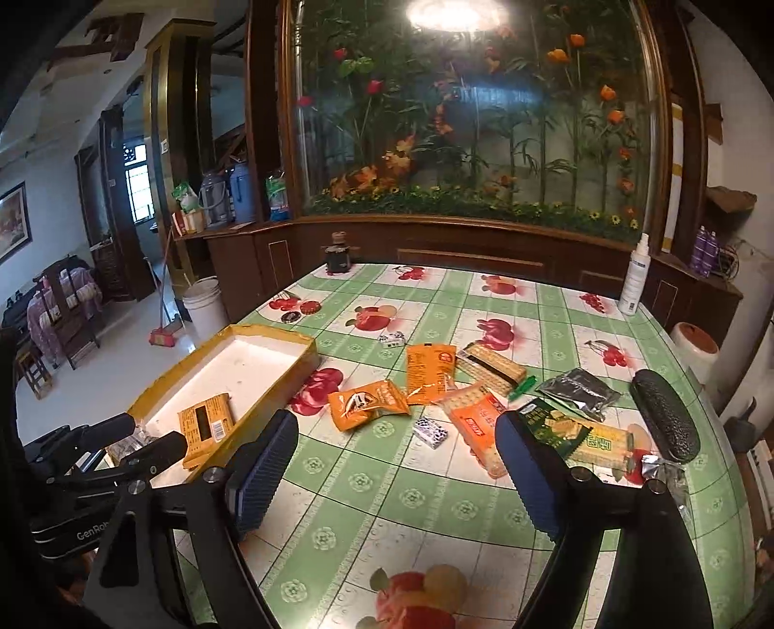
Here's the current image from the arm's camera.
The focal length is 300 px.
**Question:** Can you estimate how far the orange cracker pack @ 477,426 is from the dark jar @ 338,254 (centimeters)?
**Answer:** about 51.9 centimeters

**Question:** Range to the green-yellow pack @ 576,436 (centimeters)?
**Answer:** about 24.2 centimeters

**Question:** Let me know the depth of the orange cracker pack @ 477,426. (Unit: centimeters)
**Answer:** about 27.7 centimeters

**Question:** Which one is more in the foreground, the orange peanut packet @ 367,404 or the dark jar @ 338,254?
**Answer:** the orange peanut packet

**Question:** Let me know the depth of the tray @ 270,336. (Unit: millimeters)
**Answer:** about 414 millimeters

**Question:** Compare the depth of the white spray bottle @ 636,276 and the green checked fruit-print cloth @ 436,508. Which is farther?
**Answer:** the white spray bottle

